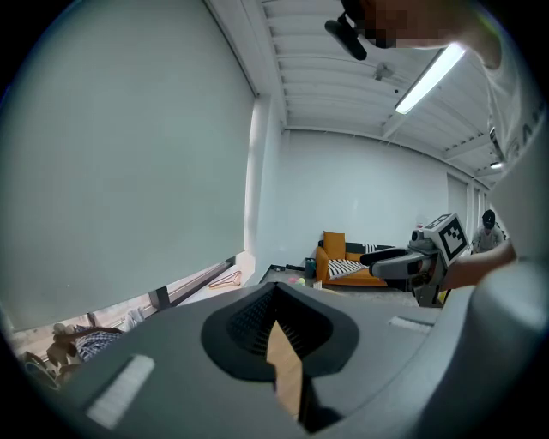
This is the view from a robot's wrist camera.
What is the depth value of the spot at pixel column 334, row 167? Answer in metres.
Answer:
2.167
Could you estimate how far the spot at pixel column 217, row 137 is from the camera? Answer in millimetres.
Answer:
828
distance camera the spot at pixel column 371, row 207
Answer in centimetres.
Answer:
208.2
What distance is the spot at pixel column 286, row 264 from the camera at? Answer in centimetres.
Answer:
240.4
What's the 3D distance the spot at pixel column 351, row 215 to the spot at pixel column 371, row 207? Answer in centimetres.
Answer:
43.2
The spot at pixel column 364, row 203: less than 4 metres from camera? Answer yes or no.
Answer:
yes
